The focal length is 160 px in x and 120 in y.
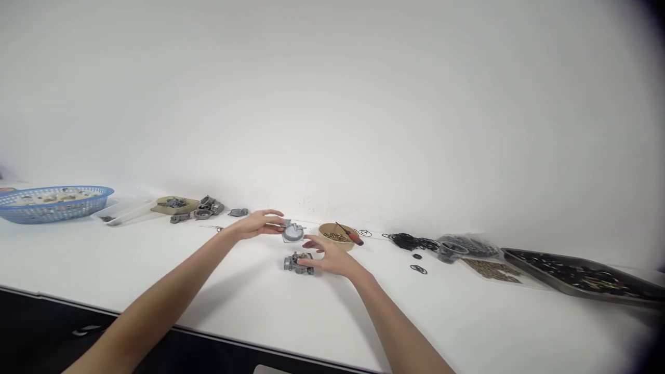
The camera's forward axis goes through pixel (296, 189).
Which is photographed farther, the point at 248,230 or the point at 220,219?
the point at 220,219

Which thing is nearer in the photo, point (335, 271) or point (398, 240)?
point (335, 271)

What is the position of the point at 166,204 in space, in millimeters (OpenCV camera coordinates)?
(-542, 85, 676)

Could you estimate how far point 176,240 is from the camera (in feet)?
1.927

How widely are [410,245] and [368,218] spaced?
184mm

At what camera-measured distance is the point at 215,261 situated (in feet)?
1.065

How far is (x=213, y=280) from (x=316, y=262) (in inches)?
10.02

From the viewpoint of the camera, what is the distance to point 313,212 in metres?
0.717

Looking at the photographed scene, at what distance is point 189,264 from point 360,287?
323 mm

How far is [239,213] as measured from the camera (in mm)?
739

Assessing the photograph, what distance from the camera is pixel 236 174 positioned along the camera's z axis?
108.6cm

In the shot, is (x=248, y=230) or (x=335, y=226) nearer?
(x=248, y=230)

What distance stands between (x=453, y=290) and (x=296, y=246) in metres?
0.447

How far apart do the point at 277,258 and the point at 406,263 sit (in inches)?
16.07

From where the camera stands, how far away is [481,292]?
17.01 inches

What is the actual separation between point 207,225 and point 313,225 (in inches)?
17.27

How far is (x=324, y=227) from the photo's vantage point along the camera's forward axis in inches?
25.80

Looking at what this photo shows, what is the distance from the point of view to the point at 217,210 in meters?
0.731

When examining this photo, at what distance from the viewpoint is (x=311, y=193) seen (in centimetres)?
72.1

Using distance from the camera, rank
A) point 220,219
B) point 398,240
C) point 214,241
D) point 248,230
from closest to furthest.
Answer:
point 214,241 < point 248,230 < point 398,240 < point 220,219

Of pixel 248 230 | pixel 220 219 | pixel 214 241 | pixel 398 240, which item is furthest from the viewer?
pixel 220 219

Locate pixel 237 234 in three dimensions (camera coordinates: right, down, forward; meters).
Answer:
(-0.130, 0.131, 0.359)

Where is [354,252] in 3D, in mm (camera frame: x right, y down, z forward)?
(199, 285, 557)
